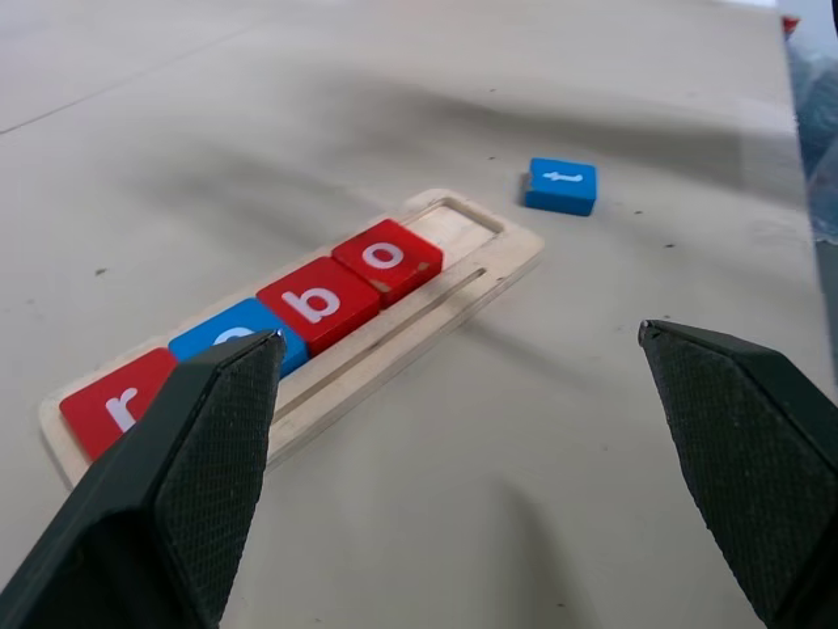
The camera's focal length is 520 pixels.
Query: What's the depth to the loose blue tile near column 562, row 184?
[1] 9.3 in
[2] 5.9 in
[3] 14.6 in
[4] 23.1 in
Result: [1] 9.3 in
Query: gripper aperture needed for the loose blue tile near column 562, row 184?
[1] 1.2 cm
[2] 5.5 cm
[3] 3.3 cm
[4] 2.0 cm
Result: [3] 3.3 cm
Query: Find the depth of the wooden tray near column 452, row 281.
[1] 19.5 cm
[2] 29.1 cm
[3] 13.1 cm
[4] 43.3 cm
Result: [1] 19.5 cm
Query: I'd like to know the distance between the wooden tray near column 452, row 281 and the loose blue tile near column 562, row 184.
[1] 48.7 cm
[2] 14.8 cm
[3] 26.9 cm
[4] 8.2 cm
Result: [4] 8.2 cm
